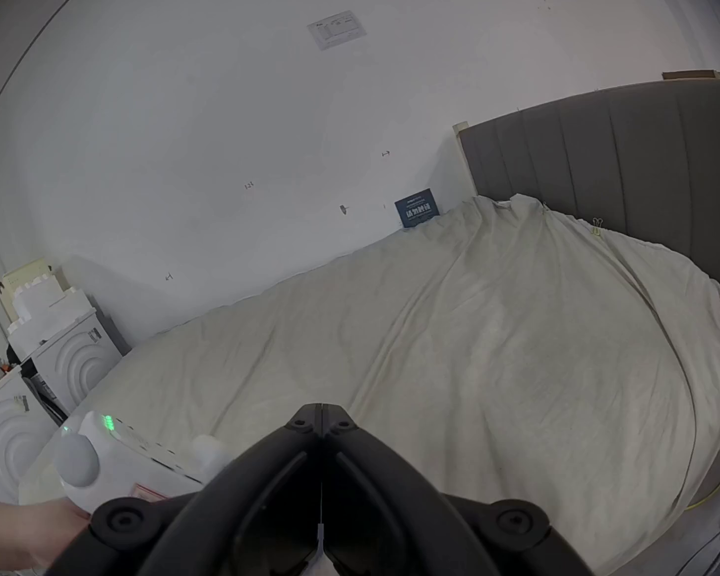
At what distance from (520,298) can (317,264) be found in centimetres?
97.4

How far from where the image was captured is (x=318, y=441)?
0.271ft

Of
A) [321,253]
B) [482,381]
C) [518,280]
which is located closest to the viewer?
[482,381]

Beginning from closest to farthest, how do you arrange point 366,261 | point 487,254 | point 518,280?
point 518,280
point 487,254
point 366,261

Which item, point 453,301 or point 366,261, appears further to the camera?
point 366,261

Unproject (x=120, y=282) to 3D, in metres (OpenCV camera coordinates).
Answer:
(-1.375, -0.026, 1.228)

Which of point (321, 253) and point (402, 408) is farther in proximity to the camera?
point (321, 253)

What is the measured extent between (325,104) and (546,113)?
889mm

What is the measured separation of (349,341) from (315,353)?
0.078 meters

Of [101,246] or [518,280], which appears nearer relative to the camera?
[518,280]

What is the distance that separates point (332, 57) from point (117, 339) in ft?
6.567

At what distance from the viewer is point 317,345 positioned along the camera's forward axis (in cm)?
59.3

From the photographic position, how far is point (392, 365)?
0.448 metres

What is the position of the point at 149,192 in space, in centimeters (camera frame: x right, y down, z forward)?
(-103.3, -48.4, 107.8)

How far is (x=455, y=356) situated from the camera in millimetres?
407

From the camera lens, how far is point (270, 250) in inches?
48.92

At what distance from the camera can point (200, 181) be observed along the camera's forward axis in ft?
3.599

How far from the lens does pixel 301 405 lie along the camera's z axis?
0.442 m

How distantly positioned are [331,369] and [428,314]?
20.9 cm

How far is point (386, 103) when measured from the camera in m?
1.051

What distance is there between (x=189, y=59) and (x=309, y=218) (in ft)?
3.333

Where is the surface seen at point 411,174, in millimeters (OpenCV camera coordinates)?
(236, -496, 1171)

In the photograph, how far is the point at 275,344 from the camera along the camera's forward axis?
2.191 feet
